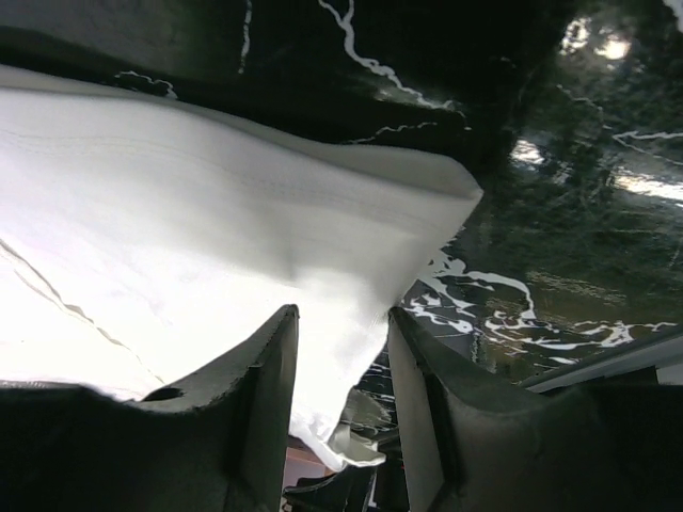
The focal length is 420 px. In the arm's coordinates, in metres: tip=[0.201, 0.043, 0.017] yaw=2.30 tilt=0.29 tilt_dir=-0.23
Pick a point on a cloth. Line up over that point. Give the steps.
Cloth: at (160, 244)
Where the gripper would land: (346, 293)
Error right in the picture: about -0.069 m
Error up in the picture: about 0.011 m
Picture right, in the arm's axes = (cos(yaw), sin(yaw)) = (cos(2.30), sin(2.30)) = (-0.666, 0.746)
Picture up, in the arm's axes = (-sin(yaw), cos(yaw)) = (-0.746, -0.666)
Move = error right * picture right + error up * picture up = -0.069 * (-0.666, 0.746) + 0.011 * (-0.746, -0.666) = (0.038, -0.059) m
New position = tip + move = (0.201, 0.043) + (0.038, -0.059) = (0.239, -0.016) m
Distance to move = sqrt(0.038^2 + (-0.059)^2) = 0.070 m
Lined up before the move (within 0.02 m)? 0.070 >= 0.02, so no
